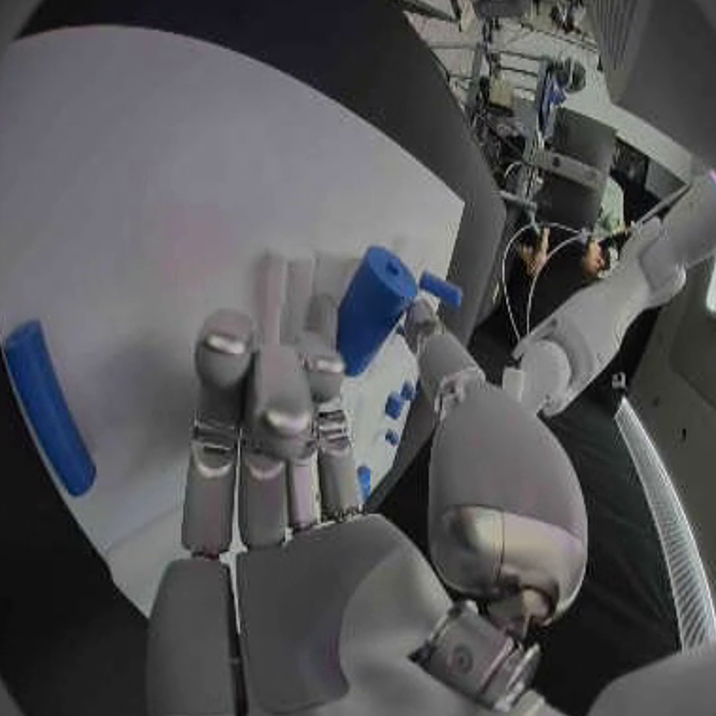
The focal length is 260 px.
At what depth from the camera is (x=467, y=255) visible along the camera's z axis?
0.392m

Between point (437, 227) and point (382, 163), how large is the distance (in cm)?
12.0

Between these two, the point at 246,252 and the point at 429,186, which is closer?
the point at 246,252

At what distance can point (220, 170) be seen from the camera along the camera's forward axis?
0.268ft

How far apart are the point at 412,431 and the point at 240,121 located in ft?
1.725

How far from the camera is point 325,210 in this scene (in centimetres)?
13.1

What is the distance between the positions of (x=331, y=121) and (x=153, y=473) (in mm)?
167

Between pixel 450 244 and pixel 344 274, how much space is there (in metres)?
0.201

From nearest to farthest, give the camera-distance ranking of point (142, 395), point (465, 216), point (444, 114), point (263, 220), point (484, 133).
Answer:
1. point (142, 395)
2. point (263, 220)
3. point (444, 114)
4. point (465, 216)
5. point (484, 133)

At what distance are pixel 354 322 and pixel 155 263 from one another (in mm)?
106

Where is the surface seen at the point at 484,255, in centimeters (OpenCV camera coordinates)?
(27.7, -18.2, 50.4)

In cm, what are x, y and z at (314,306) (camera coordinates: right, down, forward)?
(-2.5, -2.3, 14.3)

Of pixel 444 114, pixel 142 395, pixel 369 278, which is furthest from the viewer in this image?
pixel 444 114

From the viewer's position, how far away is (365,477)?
31.2cm

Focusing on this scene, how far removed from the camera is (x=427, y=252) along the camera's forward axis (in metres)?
0.252

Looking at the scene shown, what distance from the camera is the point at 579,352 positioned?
29.6 cm

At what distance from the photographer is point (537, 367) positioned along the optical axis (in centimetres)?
30.5

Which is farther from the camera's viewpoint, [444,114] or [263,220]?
[444,114]

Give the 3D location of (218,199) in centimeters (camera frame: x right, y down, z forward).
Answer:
(-5.5, -5.1, 8.6)

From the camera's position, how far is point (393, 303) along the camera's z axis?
140 millimetres

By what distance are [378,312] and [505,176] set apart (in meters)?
1.836

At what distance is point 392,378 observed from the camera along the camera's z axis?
0.291 m

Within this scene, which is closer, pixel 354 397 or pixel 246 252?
pixel 246 252
